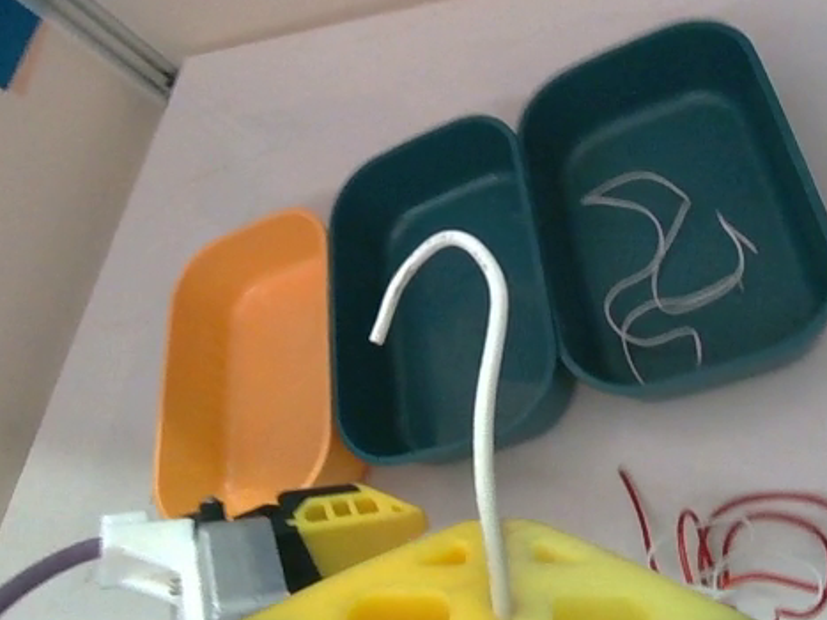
The span of the dark teal oblong plastic tray at [679, 103] from edge to edge is 16.3cm.
The camera is separated from the shallow orange plastic tray at [245, 422] by 58.0cm.
The dark teal oblong plastic tray at [679, 103] appears at a camera distance of 50.8cm.
In the real scene, the dark teal oblong plastic tray at [679, 103] and the shallow orange plastic tray at [245, 422] are separated by 42.8cm, point to point.
